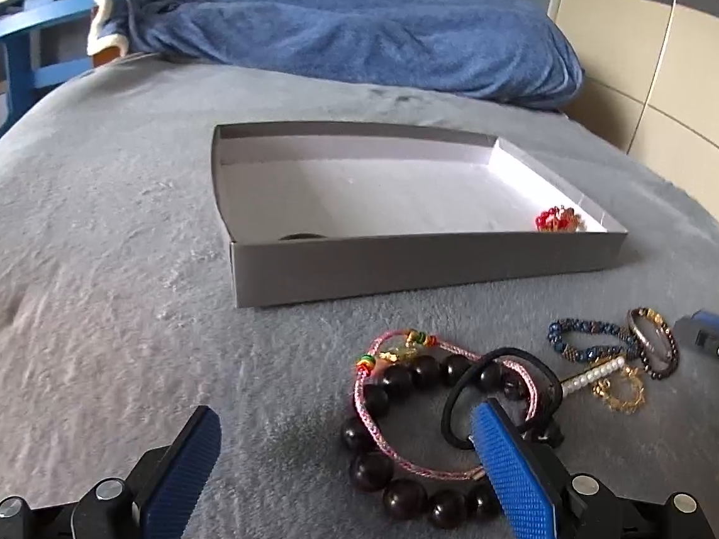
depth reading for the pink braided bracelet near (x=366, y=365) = 14.1 cm.
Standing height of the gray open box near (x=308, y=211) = 3.7 cm.
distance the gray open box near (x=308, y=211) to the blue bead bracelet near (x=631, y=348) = 23.0 cm.
